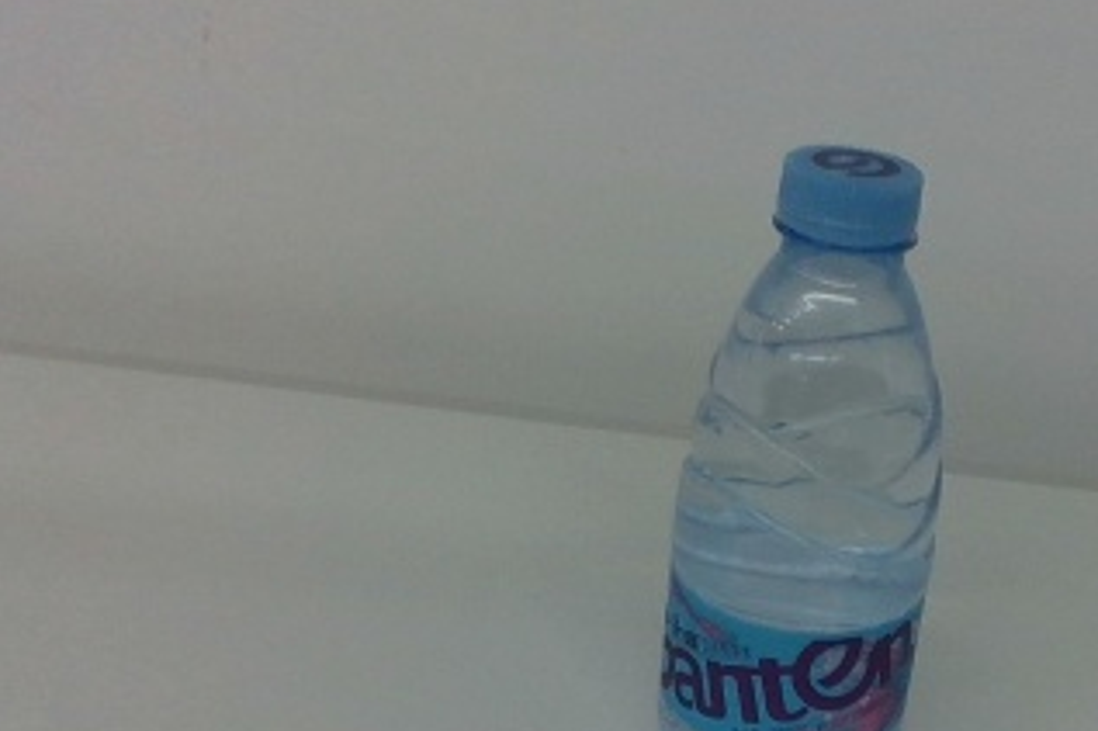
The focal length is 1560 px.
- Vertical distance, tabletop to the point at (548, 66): 4.7 inches.
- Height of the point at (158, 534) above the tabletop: 0.0 inches.
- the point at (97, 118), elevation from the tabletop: 3.0 inches.
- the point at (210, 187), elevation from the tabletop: 2.2 inches.
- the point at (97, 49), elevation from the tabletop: 4.1 inches.
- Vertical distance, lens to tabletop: 10.2 inches.
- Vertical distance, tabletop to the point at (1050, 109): 5.2 inches.
